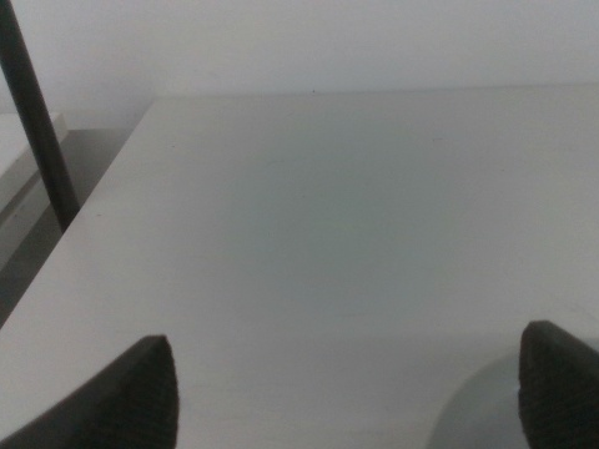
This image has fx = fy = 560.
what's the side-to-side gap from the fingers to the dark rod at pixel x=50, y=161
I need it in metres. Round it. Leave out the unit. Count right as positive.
-0.22
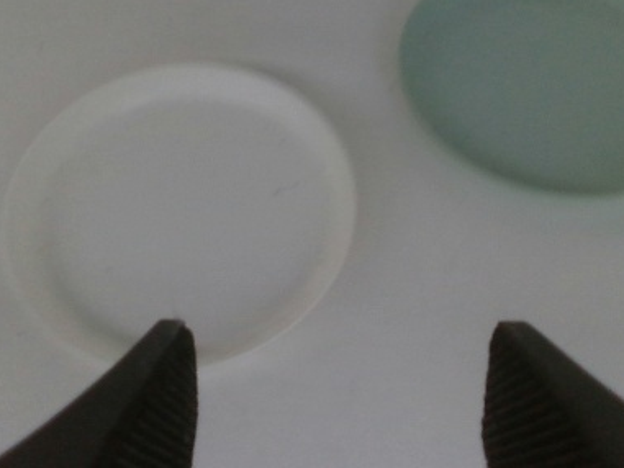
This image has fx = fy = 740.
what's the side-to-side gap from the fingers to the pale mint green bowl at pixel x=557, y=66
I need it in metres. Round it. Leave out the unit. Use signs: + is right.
0.15
